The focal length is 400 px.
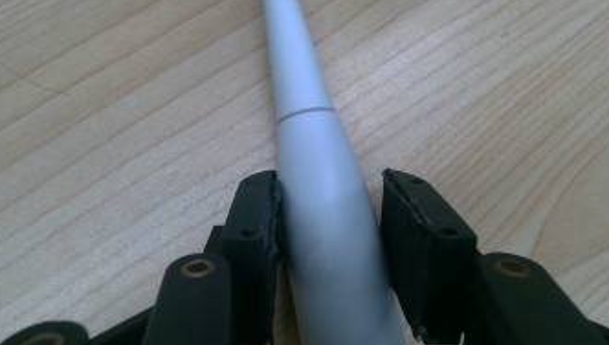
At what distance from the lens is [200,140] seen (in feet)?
0.372

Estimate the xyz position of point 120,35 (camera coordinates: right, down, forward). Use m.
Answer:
(-0.055, -0.041, 0.117)

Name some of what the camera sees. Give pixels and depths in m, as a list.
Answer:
- thick handle (303, 81): 0.094 m

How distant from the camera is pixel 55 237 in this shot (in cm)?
10.4

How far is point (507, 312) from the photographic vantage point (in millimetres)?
59

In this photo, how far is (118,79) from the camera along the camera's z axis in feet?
0.375

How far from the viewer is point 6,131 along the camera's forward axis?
10.8 cm

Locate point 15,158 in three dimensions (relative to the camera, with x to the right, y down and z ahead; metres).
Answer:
(-0.081, -0.004, 0.107)

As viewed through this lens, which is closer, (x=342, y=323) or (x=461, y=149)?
(x=342, y=323)

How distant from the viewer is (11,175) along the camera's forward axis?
0.106m

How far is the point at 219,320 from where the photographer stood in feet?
0.187

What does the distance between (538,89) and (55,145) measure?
14.5cm

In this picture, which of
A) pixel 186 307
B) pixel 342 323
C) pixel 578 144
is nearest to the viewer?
pixel 186 307

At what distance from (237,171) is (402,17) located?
0.233ft

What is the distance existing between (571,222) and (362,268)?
0.076 metres

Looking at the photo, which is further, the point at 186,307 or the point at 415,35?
the point at 415,35

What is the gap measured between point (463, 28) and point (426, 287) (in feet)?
0.298

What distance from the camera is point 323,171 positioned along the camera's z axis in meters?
0.088
